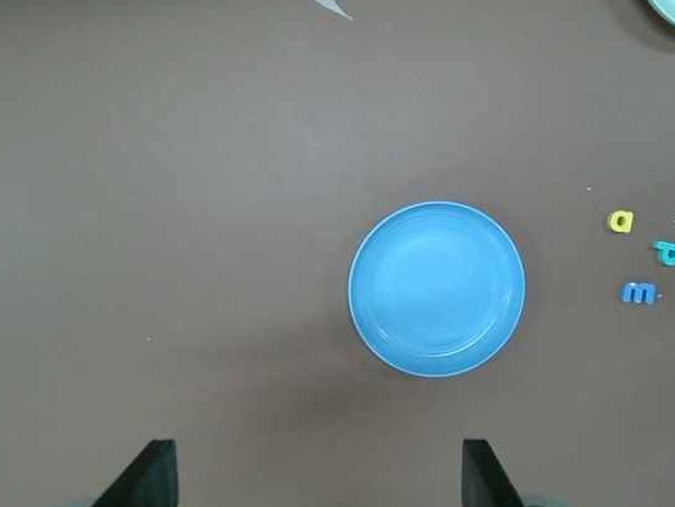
How far is the point at (149, 423) from me, looking through this camera? Tell me briefly.

57.3 centimeters from the camera.

Quick sanity check: the point at (28, 113) more than 30 centimeters out from the camera?

yes

Estimate the distance from the camera to the point at (428, 61). Tell me briefly.

53.7 centimeters or so.

What is the distance between the camera and the point at (550, 421)? Tell me briefly.

About 56.6 centimeters.

How far is the point at (671, 433) from me, looking through this camera? Answer in a sentence.

The camera is 56.5 centimeters from the point at (671, 433).

What is the depth value of the point at (296, 493)? Tell me briefly.

About 57.7 centimeters from the camera.

Guess how far the point at (409, 446) is from the lens. Tell me briefly.

57.1 centimeters or so.

